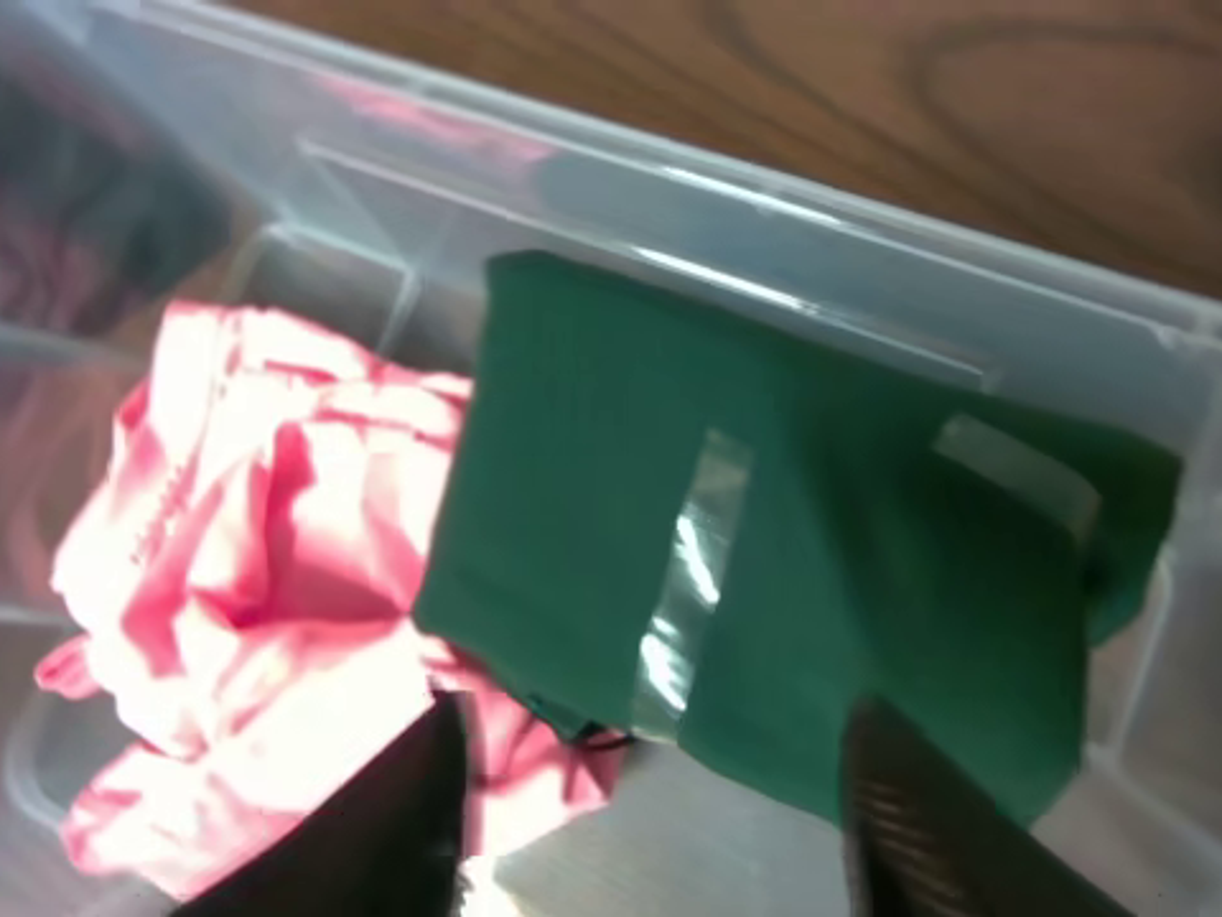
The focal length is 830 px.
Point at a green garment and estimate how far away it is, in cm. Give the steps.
Position in the image: (915, 594)
Edges: (456, 463), (1085, 659)
Size in the image = √((1085 - 456)² + (659 - 463)²) = 659 px
Actual size ≈ 15.6 cm
Distance from the camera = focal length · actual size / size in the image = 830 · 15.6 / 659 = 19.6 cm
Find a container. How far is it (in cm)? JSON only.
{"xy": [316, 177], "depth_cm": 23.8}
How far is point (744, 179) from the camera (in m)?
0.158
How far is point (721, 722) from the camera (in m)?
0.194
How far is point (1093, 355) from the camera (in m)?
0.158
